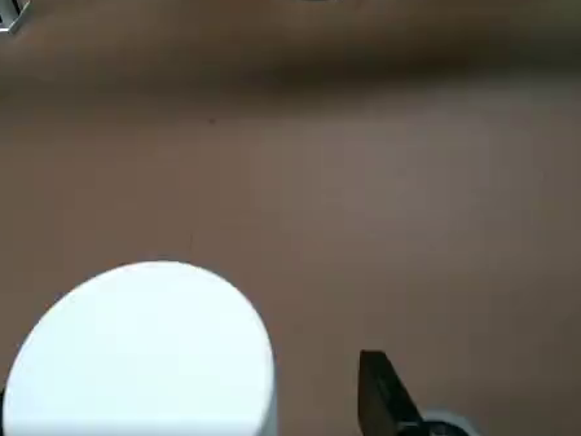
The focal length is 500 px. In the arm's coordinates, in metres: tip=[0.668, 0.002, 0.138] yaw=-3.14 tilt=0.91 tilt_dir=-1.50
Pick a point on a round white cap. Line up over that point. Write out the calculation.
Round white cap: at (141, 388)
Going straight down, the gripper lands at: (216, 358)
Offset right in the picture ≈ -0.009 m
Offset up in the picture ≈ -0.028 m
Picture right, in the arm's axes = (cos(yaw), sin(yaw)) = (cos(-3.14), sin(-3.14)) = (-1.000, -0.002)
Picture up, in the arm's axes = (-sin(yaw), cos(yaw)) = (0.002, -1.000)
Move = offset right × picture right + offset up × picture up = -0.009 × (-1.000, -0.002) + (-0.028) × (0.002, -1.000) = (0.009, 0.028) m
Target = tip + move = (0.668, 0.002) + (0.009, 0.028) = (0.677, 0.030) m
Distance to move = √(0.009² + 0.028²) = 0.029 m
Lined up already (within 0.02 m)? 0.029 ≥ 0.02, so no
